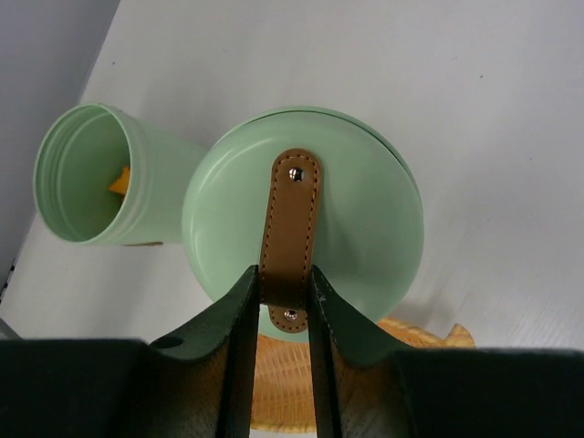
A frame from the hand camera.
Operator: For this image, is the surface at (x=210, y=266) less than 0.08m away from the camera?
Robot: No.
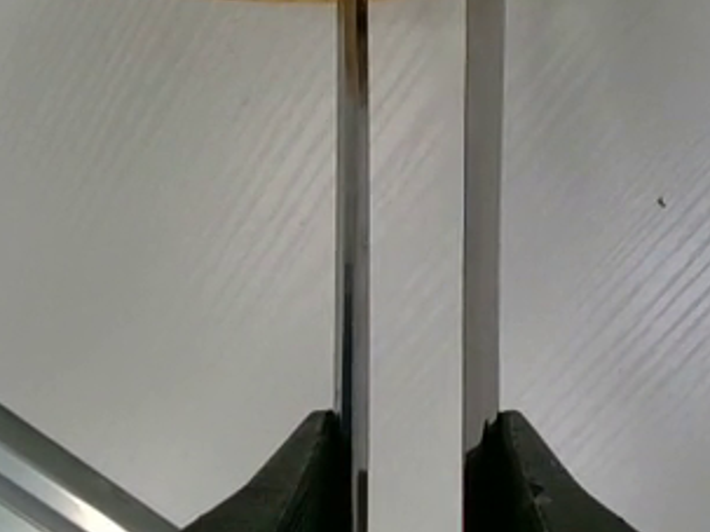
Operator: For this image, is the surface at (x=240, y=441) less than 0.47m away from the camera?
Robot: Yes.
